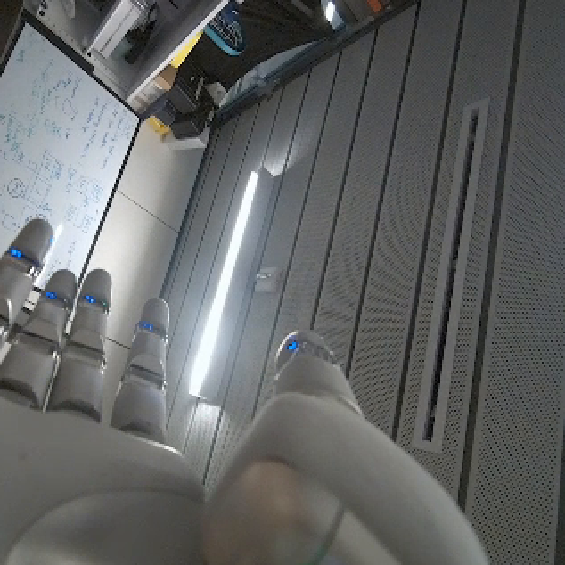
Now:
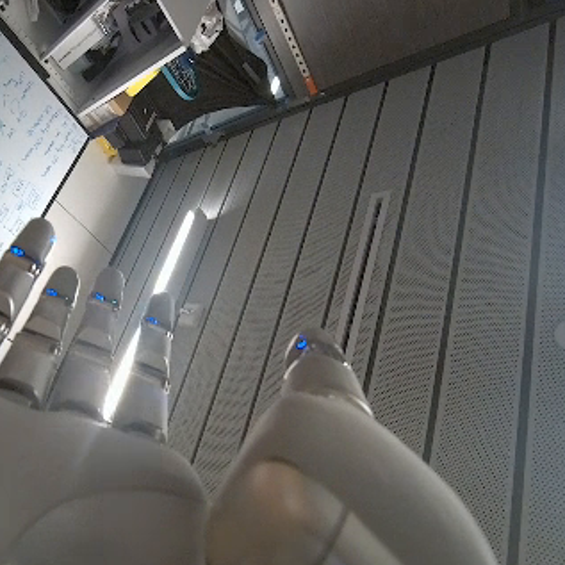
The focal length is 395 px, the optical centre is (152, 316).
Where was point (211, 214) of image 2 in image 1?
[276, 171]
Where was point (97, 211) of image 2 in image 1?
[157, 192]
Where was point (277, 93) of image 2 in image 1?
[334, 21]
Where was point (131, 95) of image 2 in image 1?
[176, 66]
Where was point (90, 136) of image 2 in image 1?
[141, 118]
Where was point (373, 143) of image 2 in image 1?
[459, 47]
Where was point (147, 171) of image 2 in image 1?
[202, 141]
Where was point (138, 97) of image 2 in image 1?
[183, 66]
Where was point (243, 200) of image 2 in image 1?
[309, 148]
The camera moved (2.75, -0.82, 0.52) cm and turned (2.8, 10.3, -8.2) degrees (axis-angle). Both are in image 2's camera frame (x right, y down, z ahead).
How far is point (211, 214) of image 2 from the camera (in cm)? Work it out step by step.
In image 1: (276, 171)
Lens distortion: small, but non-square pixels can throw off triangulation
Depth ≈ 235.5 cm
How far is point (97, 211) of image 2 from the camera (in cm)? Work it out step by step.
In image 1: (157, 192)
Lens distortion: small, but non-square pixels can throw off triangulation
Depth ≈ 262.7 cm
